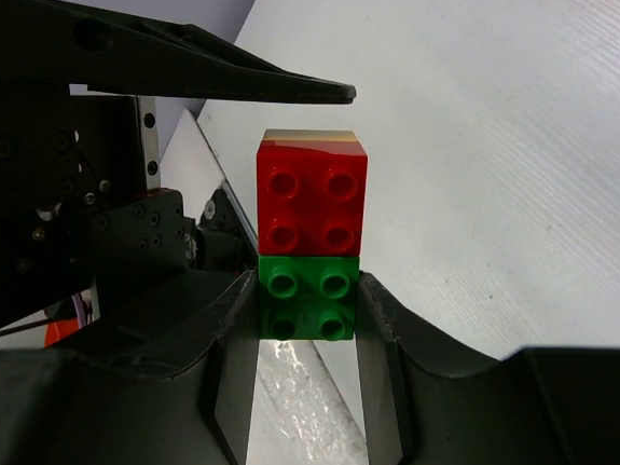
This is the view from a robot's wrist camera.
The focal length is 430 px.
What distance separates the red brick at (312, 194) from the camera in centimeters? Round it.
12 cm
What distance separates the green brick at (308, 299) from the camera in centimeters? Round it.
14 cm
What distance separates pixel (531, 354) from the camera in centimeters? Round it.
4 cm
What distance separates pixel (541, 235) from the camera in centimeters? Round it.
31 cm
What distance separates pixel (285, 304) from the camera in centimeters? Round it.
14 cm
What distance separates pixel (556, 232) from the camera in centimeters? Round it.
30 cm
